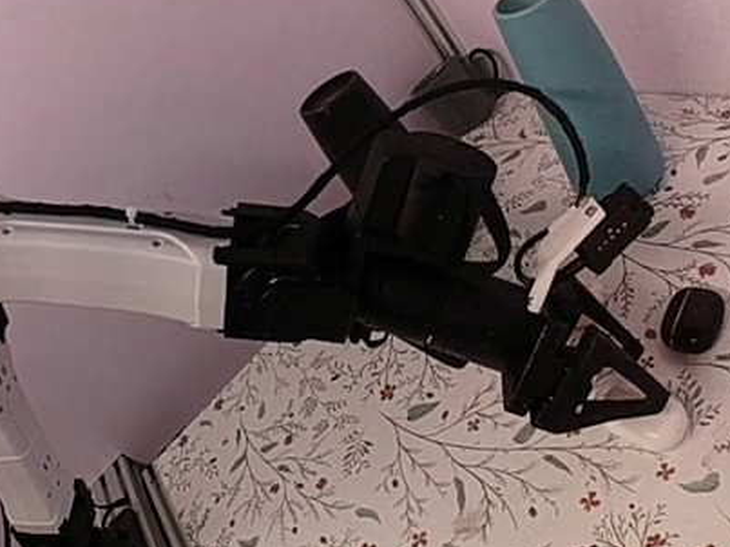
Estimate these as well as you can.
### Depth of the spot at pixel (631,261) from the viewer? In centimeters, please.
about 50 centimeters

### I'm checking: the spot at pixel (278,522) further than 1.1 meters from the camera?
nope

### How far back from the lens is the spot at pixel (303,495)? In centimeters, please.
about 54 centimeters

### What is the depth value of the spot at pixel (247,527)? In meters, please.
about 0.54 meters

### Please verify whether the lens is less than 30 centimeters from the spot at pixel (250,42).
nope

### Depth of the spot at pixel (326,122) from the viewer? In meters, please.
about 0.58 meters

